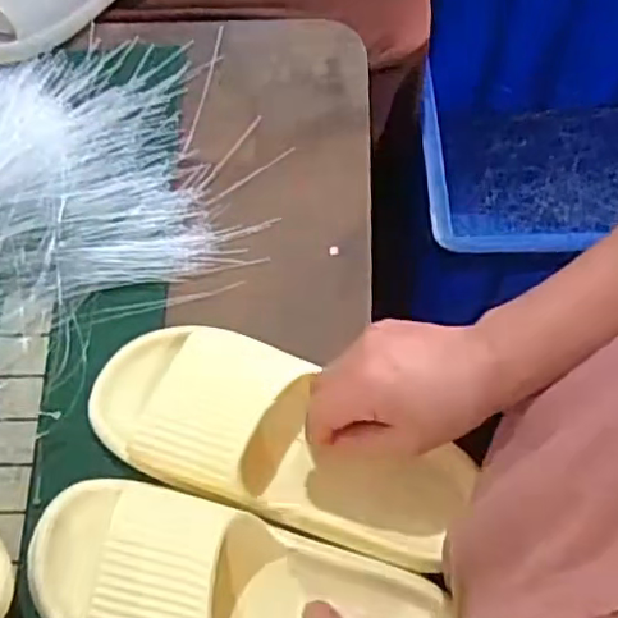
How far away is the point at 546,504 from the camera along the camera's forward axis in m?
0.346

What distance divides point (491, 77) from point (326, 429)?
32.71 inches

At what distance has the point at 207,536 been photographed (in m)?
0.458

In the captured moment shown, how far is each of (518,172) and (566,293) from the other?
811 mm

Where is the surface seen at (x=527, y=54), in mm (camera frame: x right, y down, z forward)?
(319, -372, 1109)

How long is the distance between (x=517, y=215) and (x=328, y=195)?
2.152ft

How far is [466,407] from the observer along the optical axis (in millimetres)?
444

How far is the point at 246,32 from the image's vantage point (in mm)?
654

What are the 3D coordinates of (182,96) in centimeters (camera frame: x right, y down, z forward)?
(-10.5, -17.7, 62.3)

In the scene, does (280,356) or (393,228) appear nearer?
(280,356)

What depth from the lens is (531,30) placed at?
107.2 cm

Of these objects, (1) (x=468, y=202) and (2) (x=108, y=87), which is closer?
(2) (x=108, y=87)

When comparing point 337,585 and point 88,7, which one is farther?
point 88,7

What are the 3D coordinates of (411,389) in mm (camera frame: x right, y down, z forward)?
(57, 44, 439)

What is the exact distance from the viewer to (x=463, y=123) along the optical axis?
1209 mm

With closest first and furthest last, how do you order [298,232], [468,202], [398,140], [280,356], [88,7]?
[280,356] < [298,232] < [88,7] < [398,140] < [468,202]

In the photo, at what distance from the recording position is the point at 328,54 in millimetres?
644

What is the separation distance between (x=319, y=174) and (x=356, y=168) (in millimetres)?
30

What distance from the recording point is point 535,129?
1221mm

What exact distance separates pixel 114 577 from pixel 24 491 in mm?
102

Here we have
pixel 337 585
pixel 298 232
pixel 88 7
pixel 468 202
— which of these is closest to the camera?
pixel 337 585

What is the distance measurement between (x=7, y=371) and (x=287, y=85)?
1.033 ft

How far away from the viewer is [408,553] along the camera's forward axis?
487mm
